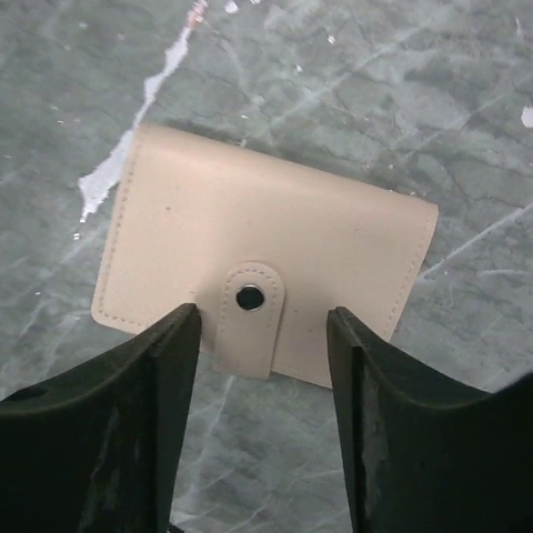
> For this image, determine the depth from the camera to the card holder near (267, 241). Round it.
Approximately 6 inches
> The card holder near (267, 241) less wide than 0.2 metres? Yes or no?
Yes
